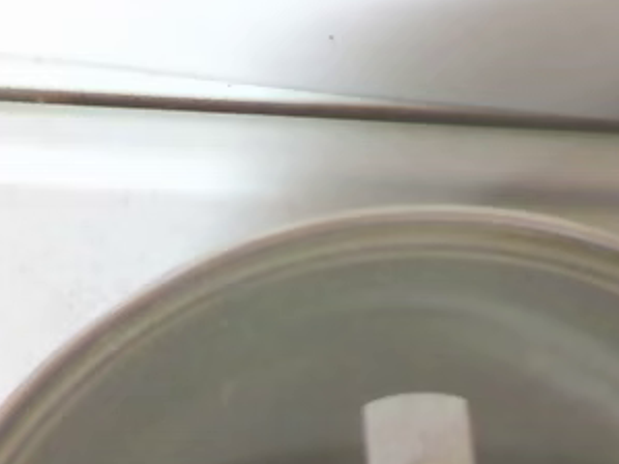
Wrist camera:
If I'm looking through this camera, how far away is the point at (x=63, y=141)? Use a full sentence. The distance from the camera to the point at (x=63, y=141) comes out to 10.3 in.
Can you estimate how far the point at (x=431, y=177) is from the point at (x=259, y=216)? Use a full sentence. The distance from the point at (x=259, y=216) to the point at (x=431, y=177) is 1.5 in.
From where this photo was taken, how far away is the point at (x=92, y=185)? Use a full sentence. From the lens, the point at (x=92, y=185) is about 10.2 in away.
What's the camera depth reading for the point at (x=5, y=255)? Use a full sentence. From the look of it, the point at (x=5, y=255) is 10.1 in from the camera.
